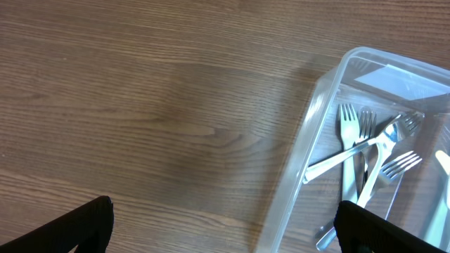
Tell me the sideways offset of the metal fork seen at 392,169 relative to the end effector. No need to be exact.

right: 9 in

How far is the metal fork seen at 392,169 in front of your fingers, counting only the gripper's forward direction? No need to be exact.

8 in

